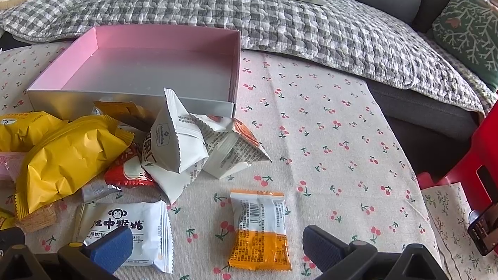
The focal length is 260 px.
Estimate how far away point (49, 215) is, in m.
0.187
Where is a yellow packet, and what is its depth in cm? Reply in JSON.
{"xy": [83, 147], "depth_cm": 18.9}
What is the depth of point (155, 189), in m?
0.234
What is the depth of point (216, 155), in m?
0.218
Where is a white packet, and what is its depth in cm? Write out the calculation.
Position in the image: (232, 146)
Endpoints: (228, 118), (238, 171)
Size in pixels = √((238 - 228)² + (171 - 118)²) = 54 px
Physical size ≈ 4.7 cm
Depth = focal length · physical size / size in pixels = 260 · 4.7 / 54 = 22.6 cm
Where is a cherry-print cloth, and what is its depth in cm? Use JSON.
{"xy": [342, 171], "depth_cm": 27.3}
